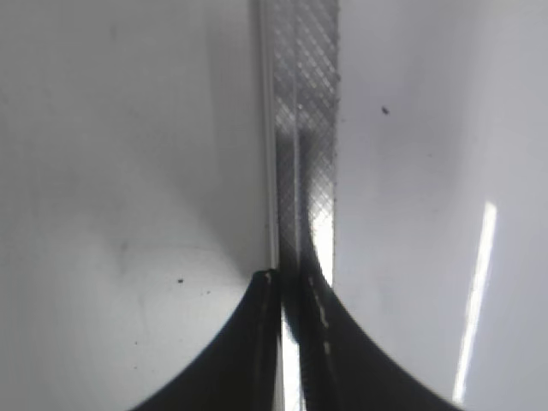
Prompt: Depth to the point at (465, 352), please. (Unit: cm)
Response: about 14.6 cm

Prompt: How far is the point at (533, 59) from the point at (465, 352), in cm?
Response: about 9.6 cm

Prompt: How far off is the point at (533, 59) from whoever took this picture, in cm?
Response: about 11.2 cm

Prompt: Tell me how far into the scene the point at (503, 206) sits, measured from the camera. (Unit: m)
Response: about 0.126 m

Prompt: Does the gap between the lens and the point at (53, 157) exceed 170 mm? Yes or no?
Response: no

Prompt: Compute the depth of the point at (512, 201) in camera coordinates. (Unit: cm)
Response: about 12.6 cm

